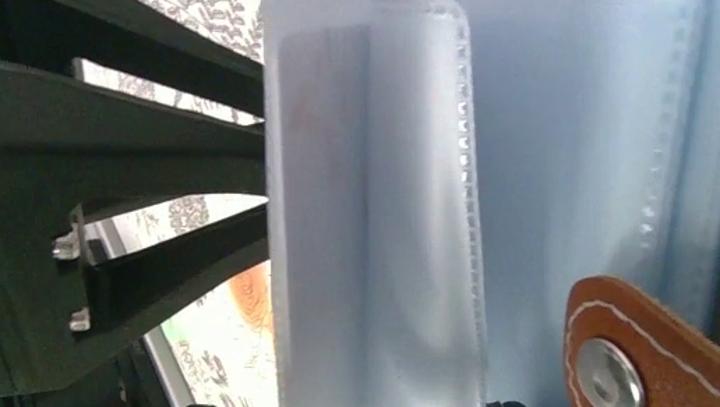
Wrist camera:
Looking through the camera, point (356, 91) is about 9.7 cm away.
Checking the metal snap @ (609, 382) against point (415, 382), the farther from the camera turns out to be point (415, 382).
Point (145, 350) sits 37.7 cm from the camera.
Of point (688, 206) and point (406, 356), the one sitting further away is point (406, 356).
